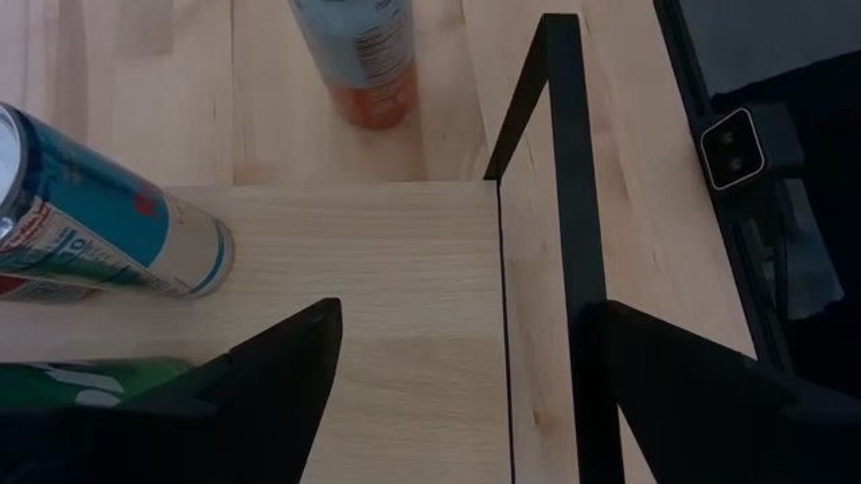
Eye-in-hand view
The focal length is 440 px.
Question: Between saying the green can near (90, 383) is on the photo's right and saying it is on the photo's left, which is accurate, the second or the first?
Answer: the second

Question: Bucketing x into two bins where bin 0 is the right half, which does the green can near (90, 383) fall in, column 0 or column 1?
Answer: column 1

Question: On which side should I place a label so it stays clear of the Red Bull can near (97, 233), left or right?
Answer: right

